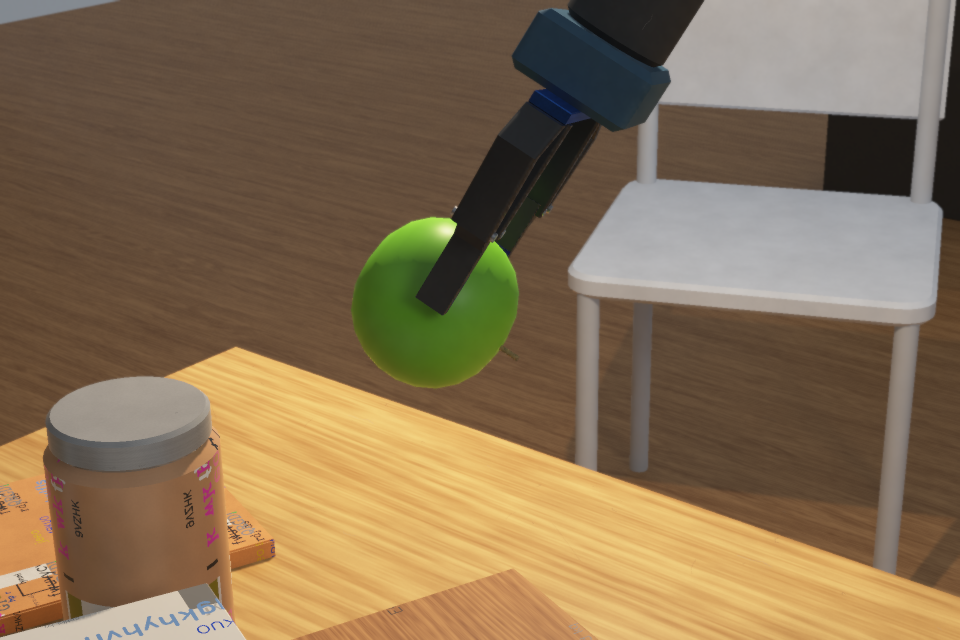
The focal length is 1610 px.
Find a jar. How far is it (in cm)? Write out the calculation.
Pixel: (135, 494)
Edges: (49, 510), (224, 496)
Span in the image = sqrt((224 - 49)**2 + (510 - 496)**2) = 176 px
True span ~ 7.8 cm
Distance from the camera = focal length * true span / span in the image = 1610 * 7.8 / 176 = 71.4 cm
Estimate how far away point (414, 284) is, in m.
0.724
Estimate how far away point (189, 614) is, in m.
0.669
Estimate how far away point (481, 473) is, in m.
0.975
